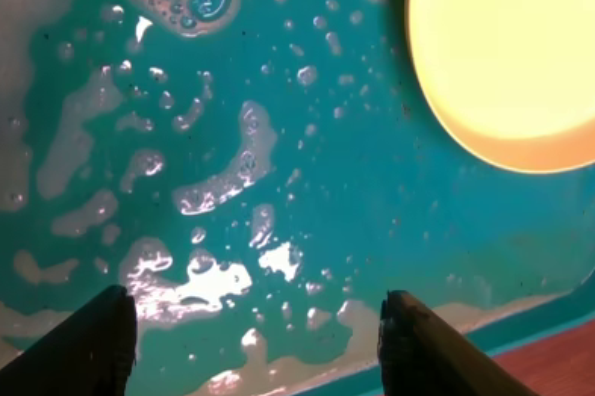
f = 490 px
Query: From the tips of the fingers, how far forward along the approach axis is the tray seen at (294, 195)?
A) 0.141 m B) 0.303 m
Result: A
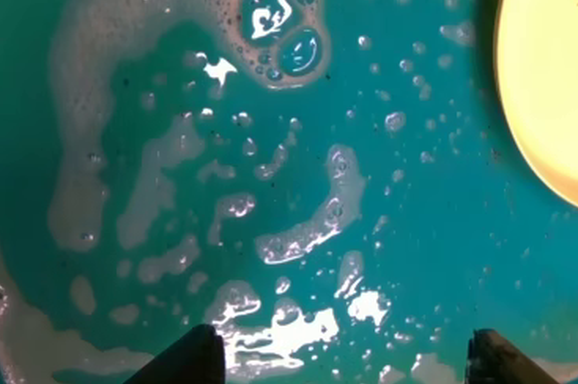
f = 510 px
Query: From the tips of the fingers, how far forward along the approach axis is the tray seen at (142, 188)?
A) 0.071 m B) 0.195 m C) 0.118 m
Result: C
